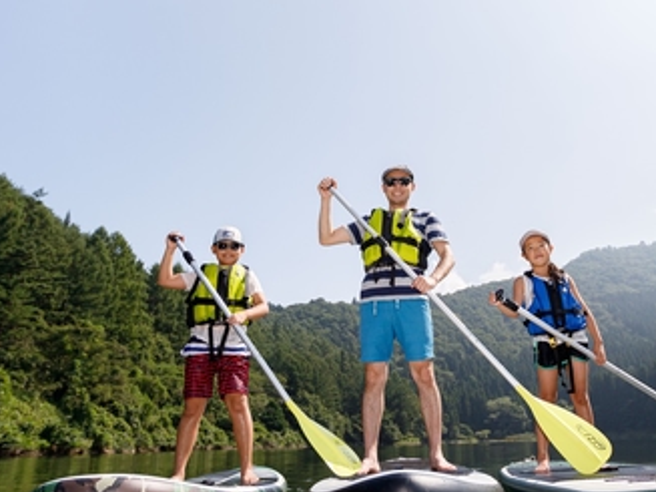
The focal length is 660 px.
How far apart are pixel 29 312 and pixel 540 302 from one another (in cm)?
4566

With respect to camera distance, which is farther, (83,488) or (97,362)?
(97,362)

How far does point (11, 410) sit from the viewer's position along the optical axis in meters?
38.7

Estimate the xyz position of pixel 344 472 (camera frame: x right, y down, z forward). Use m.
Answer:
(0.18, 2.12, 6.37)

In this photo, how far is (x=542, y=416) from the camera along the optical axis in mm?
6616

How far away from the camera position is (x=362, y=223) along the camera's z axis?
23.0ft

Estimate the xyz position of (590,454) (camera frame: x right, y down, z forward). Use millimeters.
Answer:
(2471, 1945, 6100)

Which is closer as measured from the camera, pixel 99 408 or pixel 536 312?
pixel 536 312

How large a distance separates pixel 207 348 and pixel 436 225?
2927mm

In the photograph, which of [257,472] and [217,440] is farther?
[217,440]

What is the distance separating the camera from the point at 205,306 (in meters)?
7.75

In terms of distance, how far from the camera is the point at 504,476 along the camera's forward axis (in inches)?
372

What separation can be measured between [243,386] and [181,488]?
1.63 meters

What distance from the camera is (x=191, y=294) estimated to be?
26.0 ft

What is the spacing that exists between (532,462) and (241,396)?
5.08 meters

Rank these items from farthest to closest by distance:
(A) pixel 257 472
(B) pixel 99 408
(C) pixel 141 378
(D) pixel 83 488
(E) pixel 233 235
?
(C) pixel 141 378 > (B) pixel 99 408 > (A) pixel 257 472 > (E) pixel 233 235 > (D) pixel 83 488

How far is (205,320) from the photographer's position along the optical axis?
7.72m

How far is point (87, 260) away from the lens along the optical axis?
5864 centimetres

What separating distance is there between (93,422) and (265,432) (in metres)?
30.6

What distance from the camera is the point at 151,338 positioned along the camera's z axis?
66063mm

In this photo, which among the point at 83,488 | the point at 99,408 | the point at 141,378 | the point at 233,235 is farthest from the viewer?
the point at 141,378

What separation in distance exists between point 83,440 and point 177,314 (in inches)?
1399

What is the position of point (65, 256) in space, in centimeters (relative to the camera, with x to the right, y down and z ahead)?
(-2140, 68, 5701)
